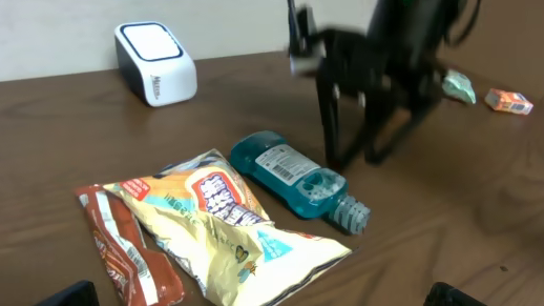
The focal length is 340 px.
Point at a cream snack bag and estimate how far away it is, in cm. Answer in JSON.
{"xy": [252, 262], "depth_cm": 24.4}
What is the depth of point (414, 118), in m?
0.306
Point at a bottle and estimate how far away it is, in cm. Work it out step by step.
Location: (309, 185)
Edge pixels: (239, 142), (365, 226)
Apparent size = √((365 - 239)² + (226 - 142)²) = 151 px
Actual size ≈ 17.3 cm
Depth = focal length · actual size / apparent size = 340 · 17.3 / 151 = 39.0 cm
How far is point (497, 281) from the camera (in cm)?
34.9
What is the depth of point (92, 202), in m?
0.322
